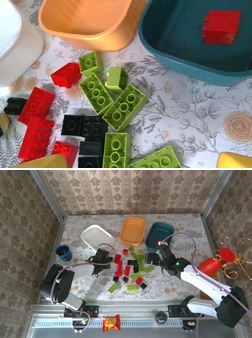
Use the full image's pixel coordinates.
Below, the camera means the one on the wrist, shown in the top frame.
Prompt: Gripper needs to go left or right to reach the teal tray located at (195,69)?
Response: That's right.

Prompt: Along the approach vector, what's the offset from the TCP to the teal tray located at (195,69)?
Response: 11.1 cm forward.

